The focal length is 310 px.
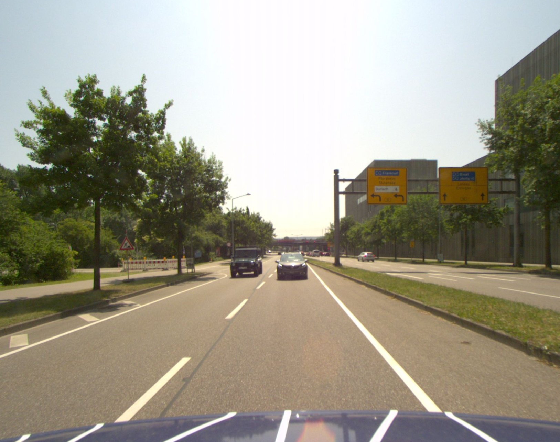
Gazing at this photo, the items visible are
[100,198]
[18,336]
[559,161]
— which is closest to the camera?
[18,336]

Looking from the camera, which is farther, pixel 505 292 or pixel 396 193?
pixel 396 193

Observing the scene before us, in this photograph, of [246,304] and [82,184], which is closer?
[246,304]

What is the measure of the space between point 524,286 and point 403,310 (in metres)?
8.97

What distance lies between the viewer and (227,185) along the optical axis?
23.1 m

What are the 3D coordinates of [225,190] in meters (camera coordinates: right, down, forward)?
(-3.97, -2.14, 23.50)

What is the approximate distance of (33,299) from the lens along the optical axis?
461 inches

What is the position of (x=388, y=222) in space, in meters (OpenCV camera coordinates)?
(17.62, 0.45, 50.58)

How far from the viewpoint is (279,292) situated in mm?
12537

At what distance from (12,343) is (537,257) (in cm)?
3985

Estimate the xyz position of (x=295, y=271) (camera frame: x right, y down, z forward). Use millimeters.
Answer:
(846, 2734, 16632)

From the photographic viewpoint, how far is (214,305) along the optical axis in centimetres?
998

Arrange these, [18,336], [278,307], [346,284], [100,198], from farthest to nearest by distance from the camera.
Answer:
[346,284] > [100,198] > [278,307] > [18,336]

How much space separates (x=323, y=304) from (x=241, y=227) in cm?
4205

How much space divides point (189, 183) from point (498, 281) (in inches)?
727

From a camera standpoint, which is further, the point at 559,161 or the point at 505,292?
the point at 559,161

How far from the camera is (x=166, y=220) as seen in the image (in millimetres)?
21019

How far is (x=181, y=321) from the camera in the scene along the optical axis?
25.6 ft

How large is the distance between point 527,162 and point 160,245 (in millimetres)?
47067

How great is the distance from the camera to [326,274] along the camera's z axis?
68.9ft

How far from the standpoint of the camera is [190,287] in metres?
15.5

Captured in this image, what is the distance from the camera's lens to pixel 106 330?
7.11 meters

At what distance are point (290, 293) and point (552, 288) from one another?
36.6 ft
